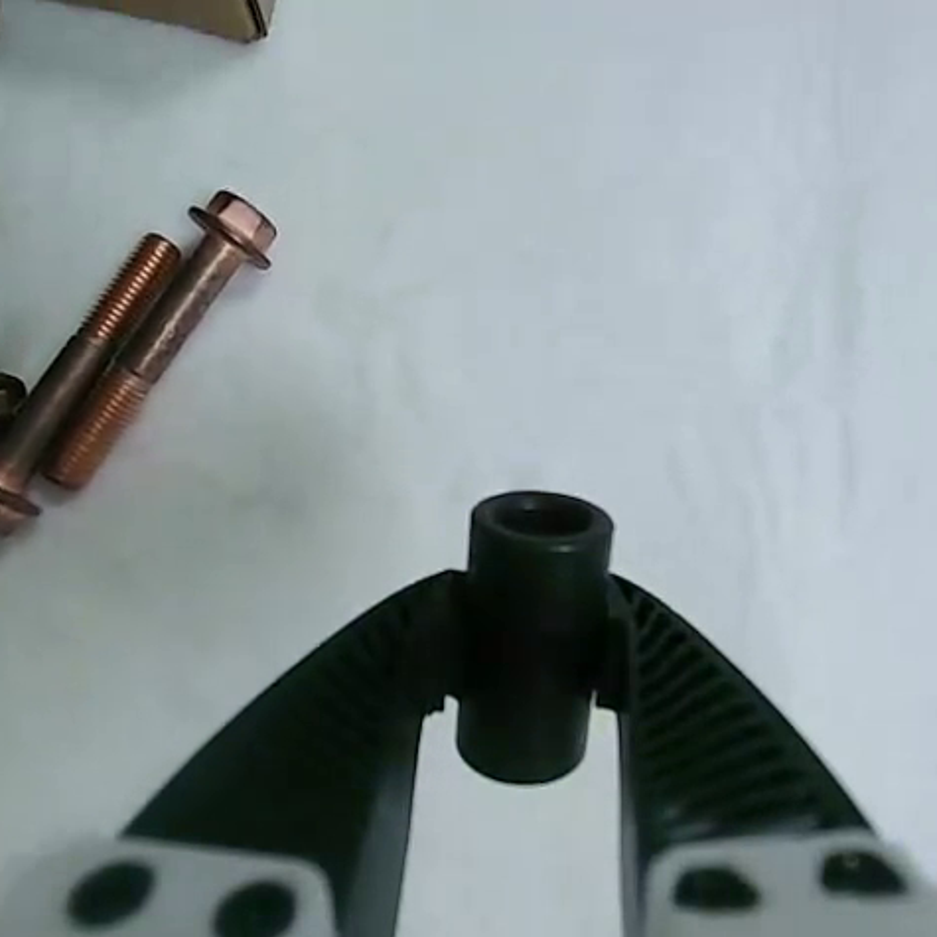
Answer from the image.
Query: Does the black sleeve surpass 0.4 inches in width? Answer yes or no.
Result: Yes.
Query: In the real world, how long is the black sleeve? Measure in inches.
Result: Approximately 1.7 inches.
